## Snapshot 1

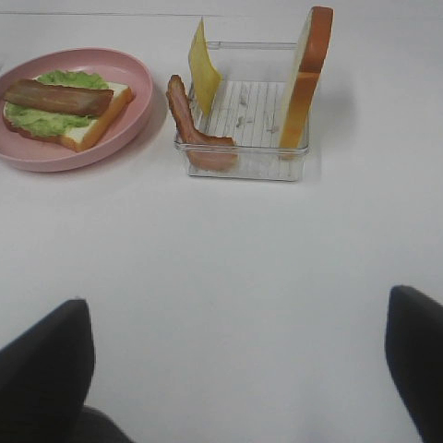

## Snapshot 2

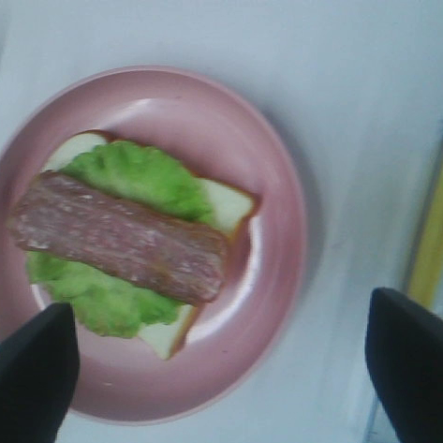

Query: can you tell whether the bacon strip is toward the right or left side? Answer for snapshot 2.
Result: left
